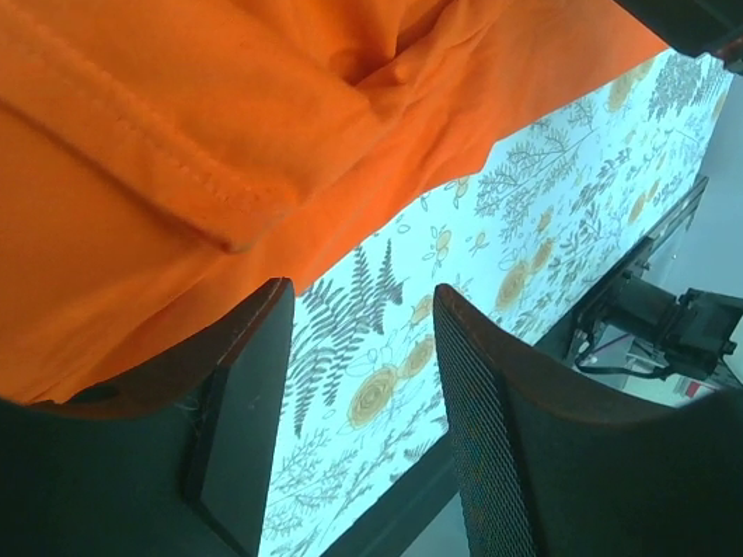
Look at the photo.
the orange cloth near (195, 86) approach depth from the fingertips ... 3cm.
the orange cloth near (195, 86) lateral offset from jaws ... 4cm to the left.
